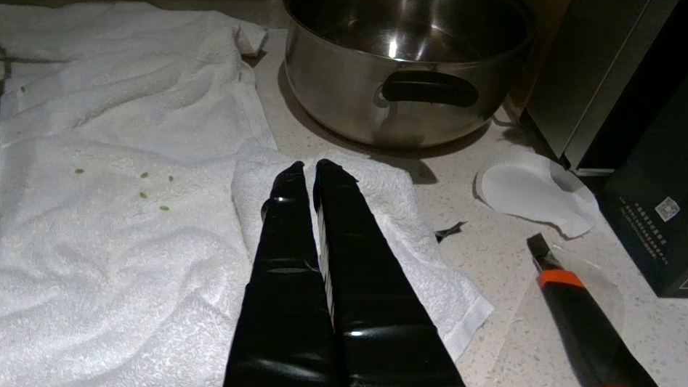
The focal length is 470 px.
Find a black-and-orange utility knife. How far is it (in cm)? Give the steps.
Position in the image: (599, 348)
Opposite edges: (570, 364), (617, 332)
Apparent size = √((617 - 570)² + (364 - 332)²) = 57 px
Physical size ≈ 3.7 cm
Depth = focal length × physical size / apparent size = 470 × 3.7 / 57 = 30.5 cm
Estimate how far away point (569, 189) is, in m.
0.436
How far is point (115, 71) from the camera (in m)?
0.535
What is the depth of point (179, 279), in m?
0.352
